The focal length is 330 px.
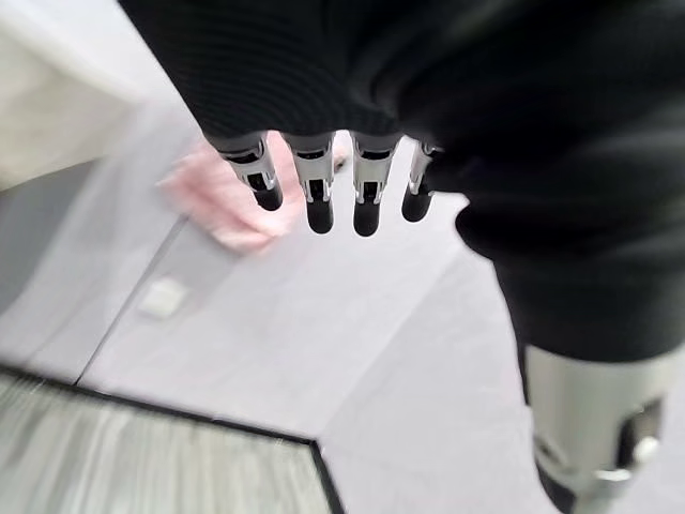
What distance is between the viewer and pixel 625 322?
69 millimetres

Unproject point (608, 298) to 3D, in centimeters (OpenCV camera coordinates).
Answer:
(5.3, 0.4, 6.8)

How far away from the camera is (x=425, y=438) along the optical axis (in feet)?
2.906

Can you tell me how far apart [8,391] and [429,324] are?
3.351 ft

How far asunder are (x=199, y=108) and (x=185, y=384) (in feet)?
3.076

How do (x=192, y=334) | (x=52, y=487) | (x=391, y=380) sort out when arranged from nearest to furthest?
(x=52, y=487)
(x=192, y=334)
(x=391, y=380)

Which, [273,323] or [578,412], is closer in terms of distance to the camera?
[578,412]

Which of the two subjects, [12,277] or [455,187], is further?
[12,277]

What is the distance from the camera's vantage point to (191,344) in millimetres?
835

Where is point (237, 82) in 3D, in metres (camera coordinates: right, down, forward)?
(-0.026, -0.045, 0.079)

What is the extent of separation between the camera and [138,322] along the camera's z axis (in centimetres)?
75.9

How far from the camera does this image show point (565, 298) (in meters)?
0.073

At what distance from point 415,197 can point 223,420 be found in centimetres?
100.2

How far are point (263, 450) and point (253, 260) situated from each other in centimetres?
59.8

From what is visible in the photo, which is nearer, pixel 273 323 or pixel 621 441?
pixel 621 441

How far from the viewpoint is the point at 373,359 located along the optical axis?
44.60 inches

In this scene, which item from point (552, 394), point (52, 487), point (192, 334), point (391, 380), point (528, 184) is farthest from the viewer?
point (391, 380)

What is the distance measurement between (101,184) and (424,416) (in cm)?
91.5

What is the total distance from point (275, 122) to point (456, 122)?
0.179 ft

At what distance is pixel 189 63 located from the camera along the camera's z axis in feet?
0.235

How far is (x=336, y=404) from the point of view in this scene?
1152 millimetres

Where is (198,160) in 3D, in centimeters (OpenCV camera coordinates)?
(-29.4, -22.7, 65.2)

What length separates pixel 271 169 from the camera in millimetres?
178
